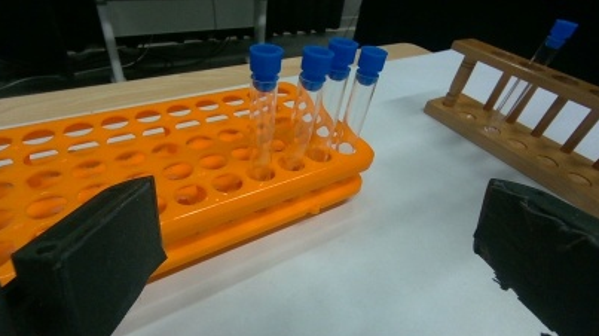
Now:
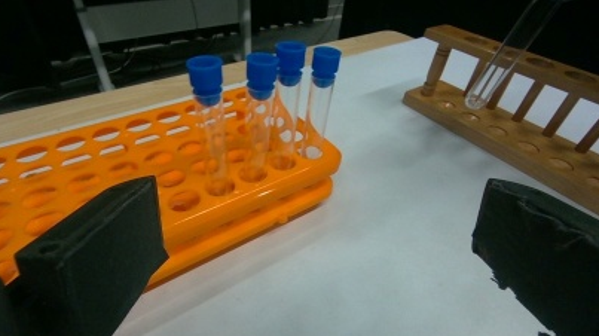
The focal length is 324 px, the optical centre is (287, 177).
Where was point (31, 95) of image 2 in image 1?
[44, 83]
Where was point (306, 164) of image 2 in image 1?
[341, 158]
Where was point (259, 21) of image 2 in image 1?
[273, 27]
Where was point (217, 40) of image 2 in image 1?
[230, 43]
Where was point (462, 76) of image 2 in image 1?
[484, 89]
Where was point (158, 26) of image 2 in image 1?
[174, 24]
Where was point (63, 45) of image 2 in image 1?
[78, 36]
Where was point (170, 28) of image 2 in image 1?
[186, 28]
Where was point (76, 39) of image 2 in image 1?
[93, 31]
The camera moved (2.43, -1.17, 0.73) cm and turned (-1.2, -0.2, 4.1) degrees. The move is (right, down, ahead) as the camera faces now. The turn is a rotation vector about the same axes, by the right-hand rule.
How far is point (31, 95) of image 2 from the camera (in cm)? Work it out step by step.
Same point in image 1: (44, 83)
Lens distortion: small
Corrected for the turn = (44, 83) rotated by (1.2, 0.2, -4.1) degrees = (38, 94)
Disparity in x = 38 - 31 = 7 px, too small to triangulate
Estimated depth ≈ 154.1 cm
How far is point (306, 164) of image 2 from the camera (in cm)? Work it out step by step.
Same point in image 1: (341, 158)
Lens distortion: small
Corrected for the turn = (341, 158) rotated by (1.2, 0.2, -4.1) degrees = (341, 147)
Disparity in x = 341 - 306 = 35 px
Pixels from centre = 341 - 287 = 54 px
Depth = (focal length · move right - pixels from centre · move ahead) / disparity = (324 · 2.43 - 54 · 0.73) / 35 = (787.32 - 39.42) / 35 = 747.9 / 35 = 21.4 cm
